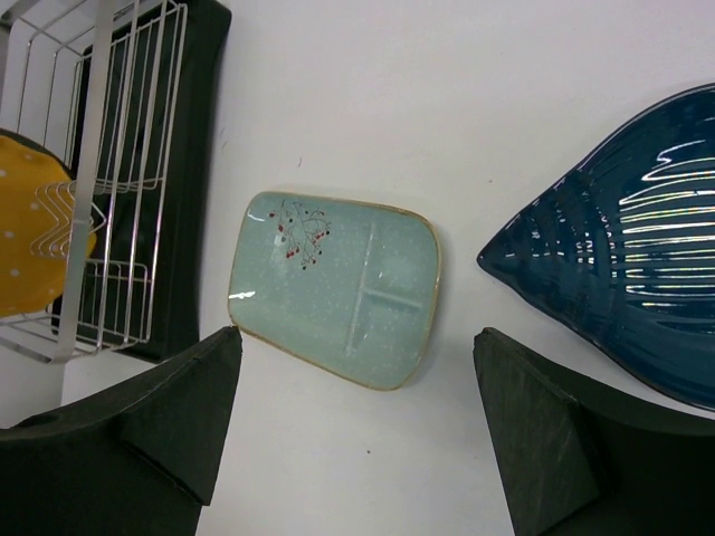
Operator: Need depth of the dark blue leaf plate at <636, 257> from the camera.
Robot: 0.242 meters, roughly.
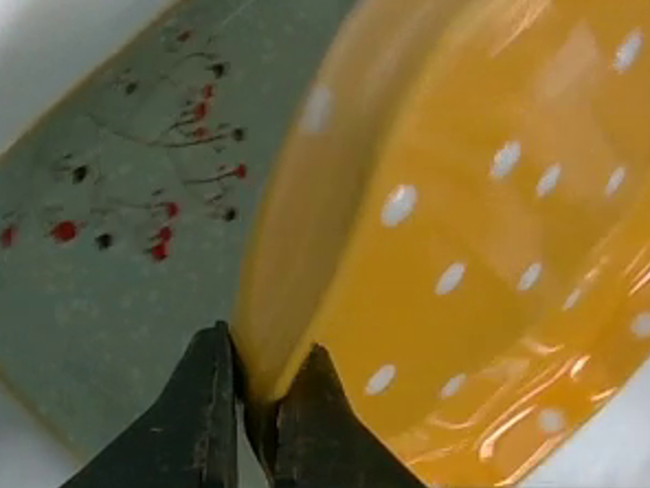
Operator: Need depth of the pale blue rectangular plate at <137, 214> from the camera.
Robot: 0.225 meters, roughly.
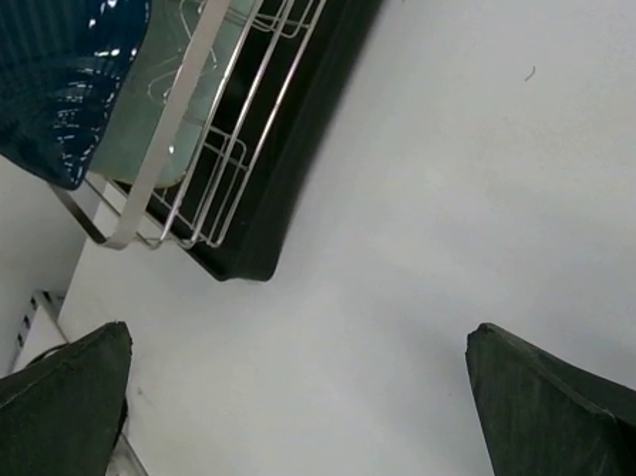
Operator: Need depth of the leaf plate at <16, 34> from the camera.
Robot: 0.330 meters, roughly.
